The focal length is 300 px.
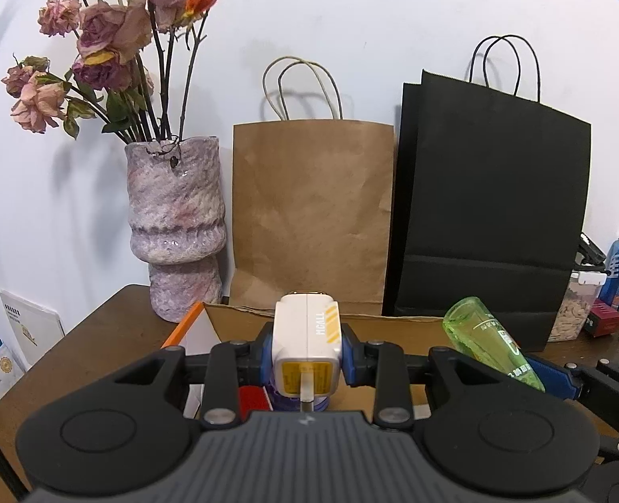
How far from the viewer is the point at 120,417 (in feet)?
0.16

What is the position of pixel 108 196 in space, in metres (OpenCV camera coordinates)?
(-0.359, -0.100, 0.440)

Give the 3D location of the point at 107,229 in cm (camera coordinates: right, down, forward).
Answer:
(-37.5, -4.3, 46.1)

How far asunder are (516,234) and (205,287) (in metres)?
0.39

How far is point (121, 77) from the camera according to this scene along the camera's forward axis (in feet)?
0.68

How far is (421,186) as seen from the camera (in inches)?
11.08

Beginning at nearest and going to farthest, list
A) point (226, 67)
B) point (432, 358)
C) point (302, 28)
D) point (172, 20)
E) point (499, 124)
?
point (432, 358), point (172, 20), point (499, 124), point (302, 28), point (226, 67)

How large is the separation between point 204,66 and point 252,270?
0.31m

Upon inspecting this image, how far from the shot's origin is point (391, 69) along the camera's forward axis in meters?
0.33

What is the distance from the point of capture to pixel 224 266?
0.43m

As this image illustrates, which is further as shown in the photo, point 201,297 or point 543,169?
point 201,297

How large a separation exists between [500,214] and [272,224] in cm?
26.8

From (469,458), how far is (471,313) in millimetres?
136

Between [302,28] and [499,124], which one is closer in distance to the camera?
[499,124]

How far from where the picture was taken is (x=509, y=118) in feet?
0.81

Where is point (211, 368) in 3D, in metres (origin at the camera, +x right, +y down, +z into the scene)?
(-0.029, 0.035, 0.080)

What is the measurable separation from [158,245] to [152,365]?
268 mm

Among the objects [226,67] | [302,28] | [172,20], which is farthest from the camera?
[226,67]

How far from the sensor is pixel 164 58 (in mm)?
233

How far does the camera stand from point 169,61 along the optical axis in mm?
226

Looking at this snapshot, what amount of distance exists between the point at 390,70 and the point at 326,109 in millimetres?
105

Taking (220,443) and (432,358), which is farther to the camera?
(432,358)

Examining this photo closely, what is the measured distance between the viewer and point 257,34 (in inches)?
13.07
